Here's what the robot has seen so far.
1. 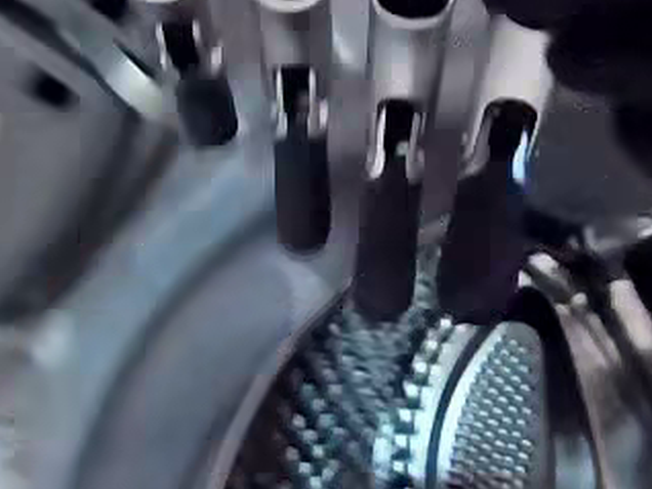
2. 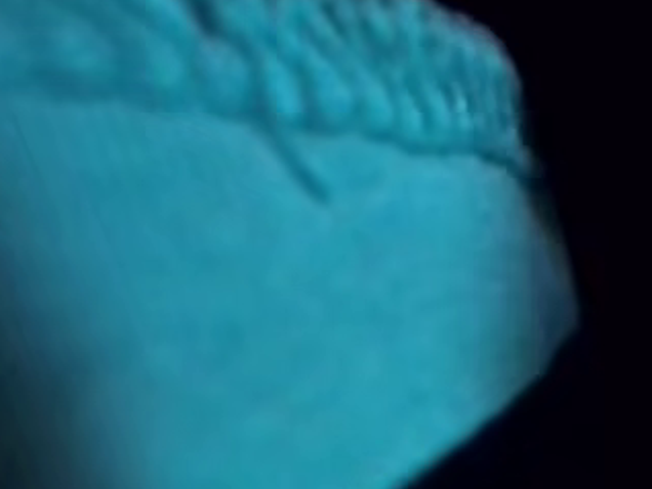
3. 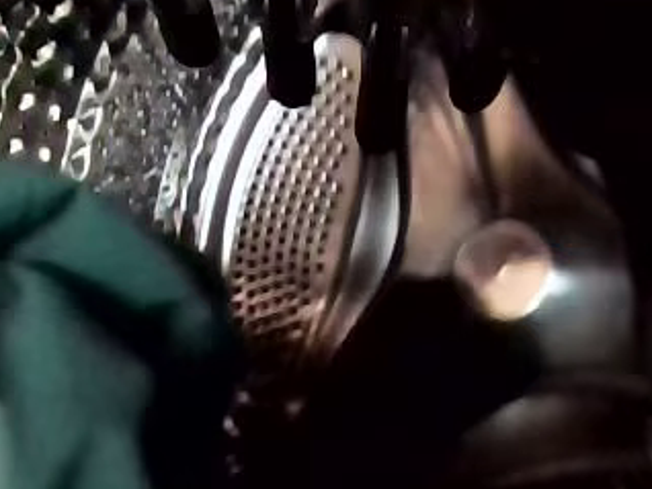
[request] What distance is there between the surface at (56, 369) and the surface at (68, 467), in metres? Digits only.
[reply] 0.019
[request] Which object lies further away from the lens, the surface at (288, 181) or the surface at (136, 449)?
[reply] surface at (288, 181)
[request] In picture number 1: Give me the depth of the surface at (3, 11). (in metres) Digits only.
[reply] 0.132
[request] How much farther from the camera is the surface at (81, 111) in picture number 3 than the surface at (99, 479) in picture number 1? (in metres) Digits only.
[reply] 0.207
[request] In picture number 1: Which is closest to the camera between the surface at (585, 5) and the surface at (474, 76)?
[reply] surface at (585, 5)
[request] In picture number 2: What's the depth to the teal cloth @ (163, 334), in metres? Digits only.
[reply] 0.083
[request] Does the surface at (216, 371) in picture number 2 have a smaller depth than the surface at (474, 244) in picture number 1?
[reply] yes
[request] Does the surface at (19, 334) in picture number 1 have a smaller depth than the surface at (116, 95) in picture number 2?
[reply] no
